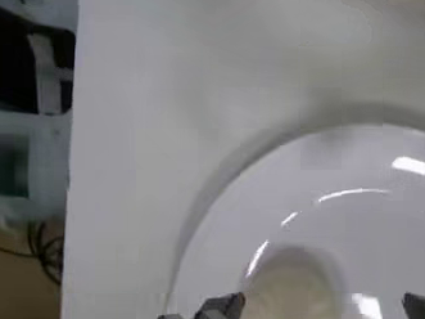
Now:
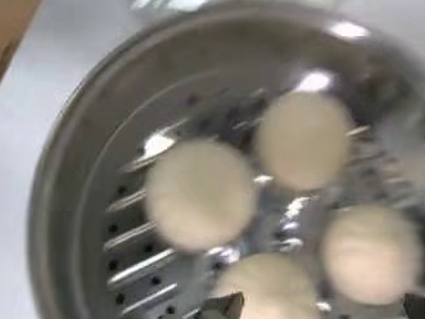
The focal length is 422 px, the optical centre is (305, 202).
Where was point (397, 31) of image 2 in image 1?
out of view
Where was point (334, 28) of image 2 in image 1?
out of view
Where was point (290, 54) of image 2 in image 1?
out of view
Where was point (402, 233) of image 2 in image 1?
out of view
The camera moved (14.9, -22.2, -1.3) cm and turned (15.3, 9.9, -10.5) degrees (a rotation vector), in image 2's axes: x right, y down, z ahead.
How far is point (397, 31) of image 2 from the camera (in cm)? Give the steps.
In image 1: out of view, so can't triangulate
Depth ≈ 58.8 cm
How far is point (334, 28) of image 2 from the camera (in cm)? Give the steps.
In image 1: out of view, so can't triangulate
Depth ≈ 30.8 cm
